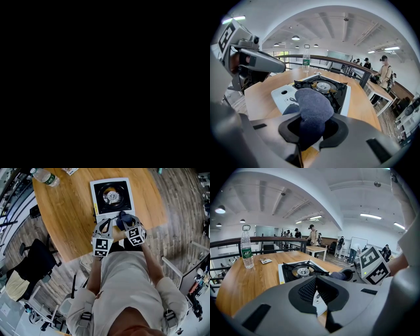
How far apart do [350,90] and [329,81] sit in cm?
12.6

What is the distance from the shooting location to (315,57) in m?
0.900

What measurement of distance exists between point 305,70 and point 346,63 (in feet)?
2.306

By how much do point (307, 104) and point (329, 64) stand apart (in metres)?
5.341

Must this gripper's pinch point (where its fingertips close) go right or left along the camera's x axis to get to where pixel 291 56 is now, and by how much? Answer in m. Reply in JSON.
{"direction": "left", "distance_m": 0.634}

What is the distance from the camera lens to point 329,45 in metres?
4.392

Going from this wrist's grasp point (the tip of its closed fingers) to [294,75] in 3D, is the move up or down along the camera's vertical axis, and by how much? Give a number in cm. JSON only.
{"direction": "up", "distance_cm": 17.0}

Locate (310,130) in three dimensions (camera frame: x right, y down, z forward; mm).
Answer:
(-5, 62, 55)

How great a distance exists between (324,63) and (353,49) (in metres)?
3.414

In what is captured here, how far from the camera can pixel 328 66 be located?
458.2 centimetres

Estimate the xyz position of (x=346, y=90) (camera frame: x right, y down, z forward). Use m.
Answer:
(0.154, 0.022, 0.219)

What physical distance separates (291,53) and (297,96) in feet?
23.837

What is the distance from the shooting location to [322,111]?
0.064m

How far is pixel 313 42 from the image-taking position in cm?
457.8

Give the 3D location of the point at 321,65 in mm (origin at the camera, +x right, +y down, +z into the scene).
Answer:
(726, -2364, 5415)

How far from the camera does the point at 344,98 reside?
17.2 centimetres

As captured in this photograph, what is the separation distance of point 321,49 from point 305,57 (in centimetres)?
588.9

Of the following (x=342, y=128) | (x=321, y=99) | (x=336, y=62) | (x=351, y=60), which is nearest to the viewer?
(x=342, y=128)

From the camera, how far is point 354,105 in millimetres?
238

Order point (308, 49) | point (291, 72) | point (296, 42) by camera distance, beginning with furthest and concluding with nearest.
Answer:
1. point (296, 42)
2. point (291, 72)
3. point (308, 49)

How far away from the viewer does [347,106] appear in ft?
0.461

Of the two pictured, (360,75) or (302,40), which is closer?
(360,75)

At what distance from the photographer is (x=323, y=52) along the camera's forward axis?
198.76 inches

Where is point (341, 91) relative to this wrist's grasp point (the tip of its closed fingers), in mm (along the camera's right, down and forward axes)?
(129, -30, 103)

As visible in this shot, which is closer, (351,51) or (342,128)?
(342,128)

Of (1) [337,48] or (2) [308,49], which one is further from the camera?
(1) [337,48]

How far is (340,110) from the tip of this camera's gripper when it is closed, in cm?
8.7
